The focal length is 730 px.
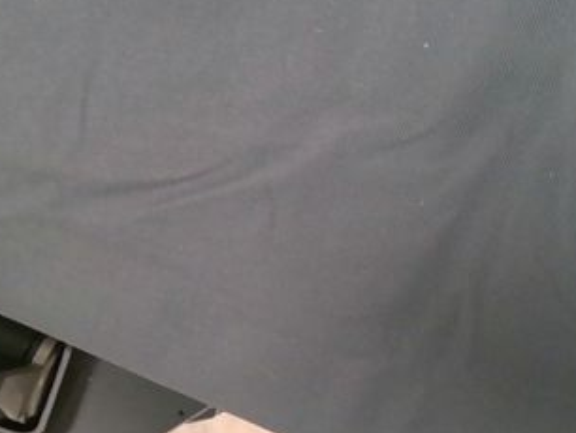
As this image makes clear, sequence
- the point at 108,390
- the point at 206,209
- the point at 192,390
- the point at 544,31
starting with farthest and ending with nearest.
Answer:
1. the point at 108,390
2. the point at 192,390
3. the point at 206,209
4. the point at 544,31

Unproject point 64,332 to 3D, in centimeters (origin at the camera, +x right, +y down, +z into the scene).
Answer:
(-9.3, 4.8, 29.3)

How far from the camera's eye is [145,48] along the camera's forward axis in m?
0.259

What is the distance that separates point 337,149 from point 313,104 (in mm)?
18

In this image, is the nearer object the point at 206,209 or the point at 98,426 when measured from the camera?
the point at 206,209

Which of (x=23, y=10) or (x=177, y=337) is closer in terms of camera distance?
(x=23, y=10)

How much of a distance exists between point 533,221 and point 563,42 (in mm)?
62

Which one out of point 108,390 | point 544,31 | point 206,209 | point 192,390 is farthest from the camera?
point 108,390

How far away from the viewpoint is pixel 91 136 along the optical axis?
0.269 metres

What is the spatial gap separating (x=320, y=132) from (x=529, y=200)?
0.257ft

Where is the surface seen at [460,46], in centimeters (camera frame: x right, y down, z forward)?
(5.7, -5.6, 24.9)

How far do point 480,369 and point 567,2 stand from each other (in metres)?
0.136

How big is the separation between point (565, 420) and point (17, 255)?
0.748ft

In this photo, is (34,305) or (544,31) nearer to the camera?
(544,31)

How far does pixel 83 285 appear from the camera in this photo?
0.286 metres

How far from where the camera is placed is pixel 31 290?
0.288m

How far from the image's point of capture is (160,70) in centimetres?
26.1

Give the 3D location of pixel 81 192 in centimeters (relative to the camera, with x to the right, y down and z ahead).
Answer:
(-7.9, -0.9, 27.5)

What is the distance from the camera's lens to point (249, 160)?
10.52 inches

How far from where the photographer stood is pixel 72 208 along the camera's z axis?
0.277 meters

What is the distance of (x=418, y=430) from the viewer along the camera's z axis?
0.293m

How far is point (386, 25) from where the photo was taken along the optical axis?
0.249 meters

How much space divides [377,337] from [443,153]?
0.076 metres
